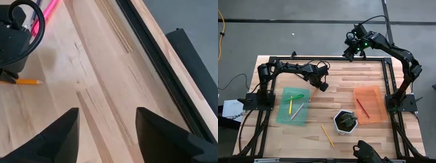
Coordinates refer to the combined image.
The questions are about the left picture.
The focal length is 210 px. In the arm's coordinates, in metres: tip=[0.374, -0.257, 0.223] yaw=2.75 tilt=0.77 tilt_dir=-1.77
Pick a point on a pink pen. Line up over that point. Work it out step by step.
Pink pen: at (54, 2)
Where the gripper would land: (124, 148)
Error right in the picture ≈ -0.130 m
Error up in the picture ≈ 0.297 m
Picture right, in the arm's axes = (cos(yaw), sin(yaw)) = (cos(2.75), sin(2.75)) = (-0.924, 0.382)
Picture up, in the arm's axes = (-sin(yaw), cos(yaw)) = (-0.382, -0.924)
Move = error right × picture right + error up × picture up = -0.130 × (-0.924, 0.382) + 0.297 × (-0.382, -0.924) = (0.007, -0.324) m
Target = tip + move = (0.374, -0.257) + (0.007, -0.324) = (0.381, -0.581) m
Length of the move = √(0.007² + (-0.324)²) = 0.324 m
Already lined up (within 0.02 m)? 0.324 ≥ 0.02, so no
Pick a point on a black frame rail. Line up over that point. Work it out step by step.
Black frame rail: at (162, 68)
Where the gripper would land: (124, 148)
Error right in the picture ≈ 0.071 m
Error up in the picture ≈ 0.129 m
Picture right, in the arm's axes = (cos(yaw), sin(yaw)) = (cos(2.75), sin(2.75)) = (-0.924, 0.382)
Picture up, in the arm's axes = (-sin(yaw), cos(yaw)) = (-0.382, -0.924)
Move = error right × picture right + error up × picture up = 0.071 × (-0.924, 0.382) + 0.129 × (-0.382, -0.924) = (-0.115, -0.092) m
Target = tip + move = (0.374, -0.257) + (-0.115, -0.092) = (0.259, -0.349) m
Length of the move = √((-0.115)² + (-0.092)²) = 0.147 m
Already lined up (within 0.02 m)? 0.147 ≥ 0.02, so no
